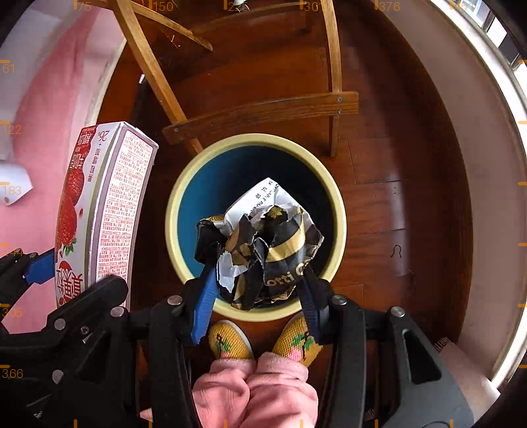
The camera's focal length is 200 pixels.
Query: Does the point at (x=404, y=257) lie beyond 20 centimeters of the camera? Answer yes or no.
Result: yes
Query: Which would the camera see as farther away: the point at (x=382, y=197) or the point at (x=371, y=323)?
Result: The more distant is the point at (x=382, y=197).
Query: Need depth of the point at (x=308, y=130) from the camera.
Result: I'd estimate 52.3 centimeters.
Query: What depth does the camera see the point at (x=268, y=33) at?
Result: The camera is 60.9 centimeters from the point at (x=268, y=33).
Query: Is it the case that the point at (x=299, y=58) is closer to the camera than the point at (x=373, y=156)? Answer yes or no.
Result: no
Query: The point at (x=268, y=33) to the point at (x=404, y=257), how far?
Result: roughly 93.9 centimeters
